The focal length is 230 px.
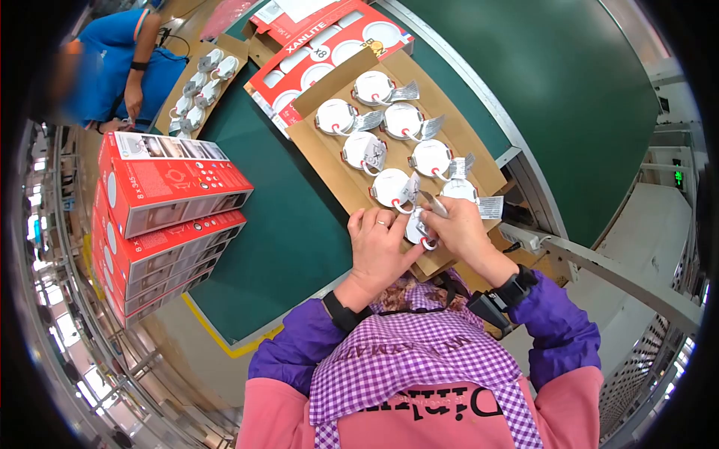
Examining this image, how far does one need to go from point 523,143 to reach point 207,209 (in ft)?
2.185

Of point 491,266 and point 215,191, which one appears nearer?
point 491,266

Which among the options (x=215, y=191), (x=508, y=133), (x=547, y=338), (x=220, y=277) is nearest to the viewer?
(x=547, y=338)

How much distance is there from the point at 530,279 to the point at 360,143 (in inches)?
12.27

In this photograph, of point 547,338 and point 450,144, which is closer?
point 547,338

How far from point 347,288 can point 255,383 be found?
19.0cm

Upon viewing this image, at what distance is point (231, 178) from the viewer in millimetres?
416

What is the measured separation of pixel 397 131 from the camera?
0.339 meters

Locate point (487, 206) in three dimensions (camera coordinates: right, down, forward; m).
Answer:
(0.202, -0.024, 0.338)

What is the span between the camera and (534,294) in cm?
22.3

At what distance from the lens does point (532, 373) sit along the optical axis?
7.83 inches

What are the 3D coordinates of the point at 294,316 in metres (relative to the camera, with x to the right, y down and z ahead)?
(-0.109, 0.147, 0.322)

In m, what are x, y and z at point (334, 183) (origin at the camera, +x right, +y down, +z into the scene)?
(-0.049, -0.059, 0.362)

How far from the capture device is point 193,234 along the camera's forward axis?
31.4cm

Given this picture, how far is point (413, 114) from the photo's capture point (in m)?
0.334

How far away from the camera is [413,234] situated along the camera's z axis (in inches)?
14.58

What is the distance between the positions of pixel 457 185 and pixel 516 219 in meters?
0.550

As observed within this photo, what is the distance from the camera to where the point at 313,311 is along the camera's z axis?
317 mm

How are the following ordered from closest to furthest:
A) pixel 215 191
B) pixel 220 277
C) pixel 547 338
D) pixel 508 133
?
pixel 547 338, pixel 215 191, pixel 508 133, pixel 220 277

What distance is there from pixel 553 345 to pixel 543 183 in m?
0.387

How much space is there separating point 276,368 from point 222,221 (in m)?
0.307

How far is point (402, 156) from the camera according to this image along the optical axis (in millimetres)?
363

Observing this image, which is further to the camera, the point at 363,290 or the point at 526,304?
the point at 363,290
